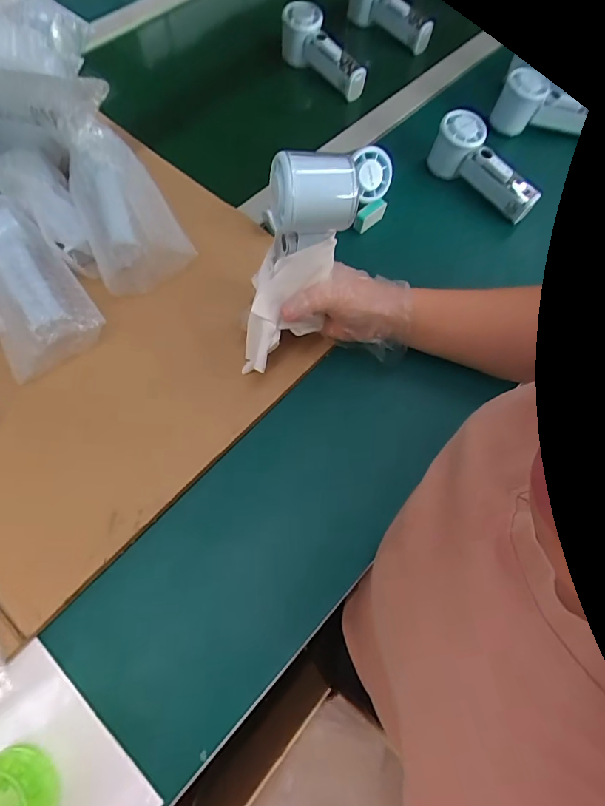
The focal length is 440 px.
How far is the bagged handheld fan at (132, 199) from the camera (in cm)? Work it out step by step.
Edge pixels: (79, 130), (167, 278)
Real size ~ 18.3 cm
Size in the image = sqrt((167 - 79)**2 + (278 - 130)**2) = 172 px
Distance = focal length * real size / size in the image = 440 * 18.3 / 172 = 46.8 cm
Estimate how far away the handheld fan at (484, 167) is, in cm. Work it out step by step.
Edge pixels: (437, 133), (541, 197)
Real size ~ 15.8 cm
Size in the image = sqrt((541 - 437)**2 + (197 - 133)**2) = 122 px
Distance = focal length * real size / size in the image = 440 * 15.8 / 122 = 57.0 cm
